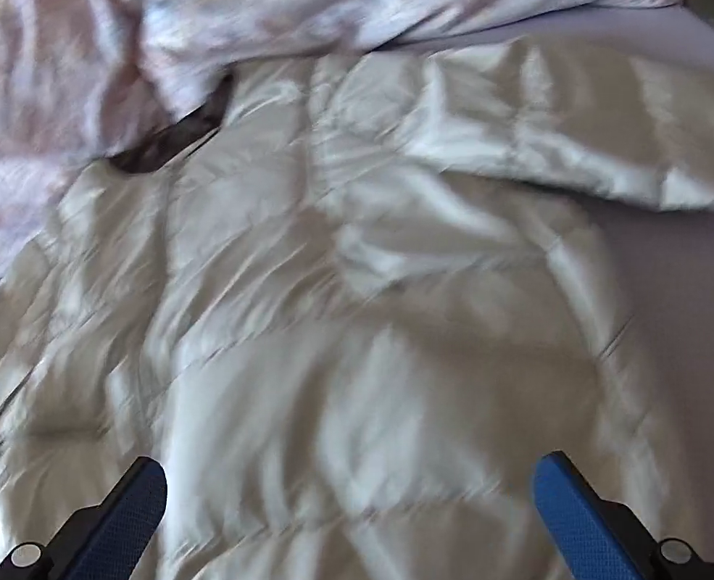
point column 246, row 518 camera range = 6.5 in
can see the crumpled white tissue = no
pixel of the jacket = column 322, row 368
